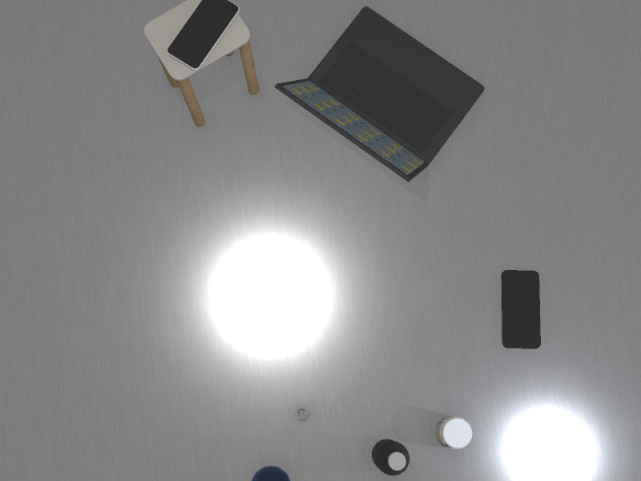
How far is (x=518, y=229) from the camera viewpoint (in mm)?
1807

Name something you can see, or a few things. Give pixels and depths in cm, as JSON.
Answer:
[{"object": "phone", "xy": [521, 309], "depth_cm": 176.8}, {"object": "laptop", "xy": [387, 94], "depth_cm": 185.0}]

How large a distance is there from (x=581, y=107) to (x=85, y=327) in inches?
43.96

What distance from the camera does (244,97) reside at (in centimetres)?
186.1

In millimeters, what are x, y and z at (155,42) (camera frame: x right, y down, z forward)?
(-297, -356, 1594)

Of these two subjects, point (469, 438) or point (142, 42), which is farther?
point (142, 42)

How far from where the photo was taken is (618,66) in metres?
1.874

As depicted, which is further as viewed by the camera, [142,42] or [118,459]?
[142,42]

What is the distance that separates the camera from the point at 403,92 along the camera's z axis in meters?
1.849

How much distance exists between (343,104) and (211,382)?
0.628 meters

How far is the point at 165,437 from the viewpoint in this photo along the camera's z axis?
172.8 cm

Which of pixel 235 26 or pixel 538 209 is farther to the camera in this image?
pixel 538 209

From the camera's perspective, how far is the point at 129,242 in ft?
5.911

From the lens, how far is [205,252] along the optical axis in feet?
5.898

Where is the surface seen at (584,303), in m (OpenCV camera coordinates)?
(0.531, 0.126, 1.779)

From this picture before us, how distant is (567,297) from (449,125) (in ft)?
1.395

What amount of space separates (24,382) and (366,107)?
0.885 metres

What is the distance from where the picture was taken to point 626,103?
1.859 metres
